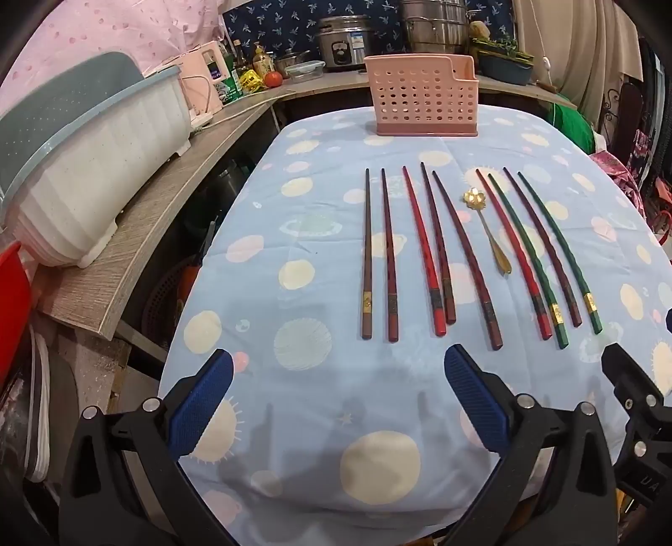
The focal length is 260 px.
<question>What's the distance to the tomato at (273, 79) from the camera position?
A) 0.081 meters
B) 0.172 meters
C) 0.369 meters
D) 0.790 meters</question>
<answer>D)</answer>
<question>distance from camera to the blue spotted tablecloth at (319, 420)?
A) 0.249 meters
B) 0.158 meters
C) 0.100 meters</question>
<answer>B)</answer>
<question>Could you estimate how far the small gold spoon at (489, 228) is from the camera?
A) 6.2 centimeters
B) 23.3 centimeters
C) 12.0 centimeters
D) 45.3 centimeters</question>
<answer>B)</answer>
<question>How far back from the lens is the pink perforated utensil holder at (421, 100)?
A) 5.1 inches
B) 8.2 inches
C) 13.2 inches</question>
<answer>C)</answer>
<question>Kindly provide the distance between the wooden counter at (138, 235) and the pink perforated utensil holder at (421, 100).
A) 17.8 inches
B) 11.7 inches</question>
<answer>A)</answer>
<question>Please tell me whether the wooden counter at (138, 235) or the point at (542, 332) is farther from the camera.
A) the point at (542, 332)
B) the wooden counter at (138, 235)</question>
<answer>B)</answer>
